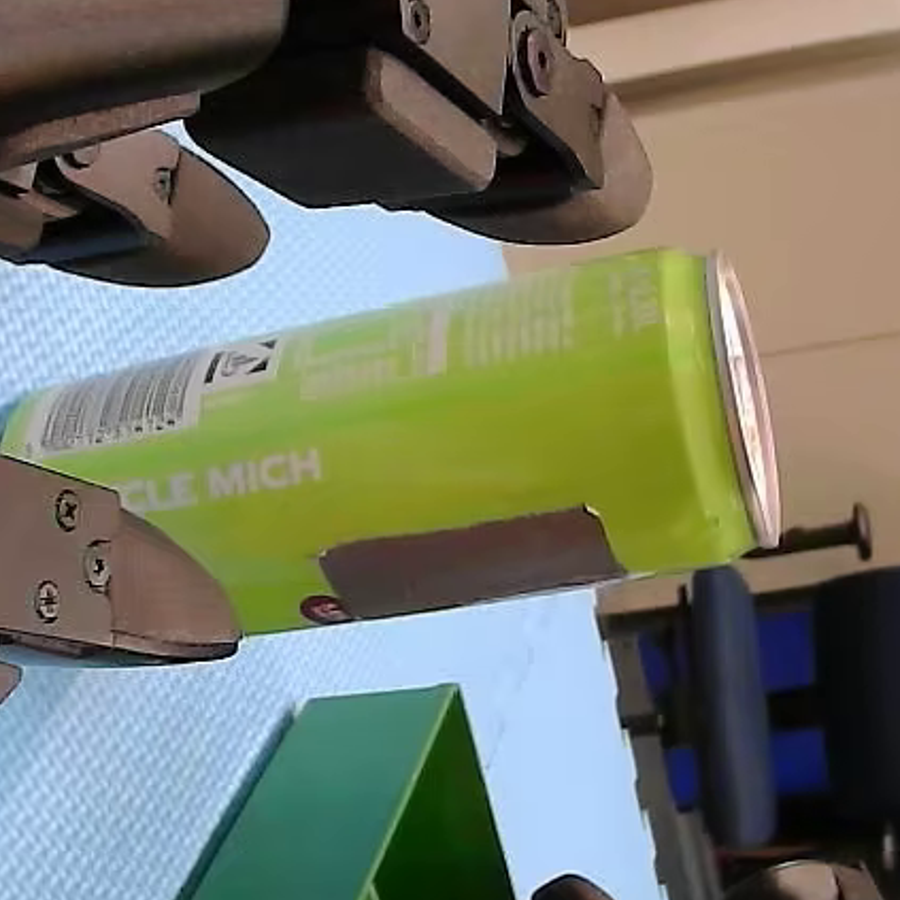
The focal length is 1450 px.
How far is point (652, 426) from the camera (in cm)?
22.5
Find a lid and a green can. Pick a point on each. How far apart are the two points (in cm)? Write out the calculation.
Lid: pixel (739, 364), depth: about 23.6 cm
Green can: pixel (558, 428), depth: about 23.0 cm
Offset in the image plane: about 3.3 cm
Depth offset = 23.6 - 23.0 = 0.6 cm
Total distance = sqrt(offset in the image plane^2 + depth offset^2) = sqrt(3.3^2 + 0.6^2) = 3.4 cm
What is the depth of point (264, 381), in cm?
25.1
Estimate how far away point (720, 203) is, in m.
2.401
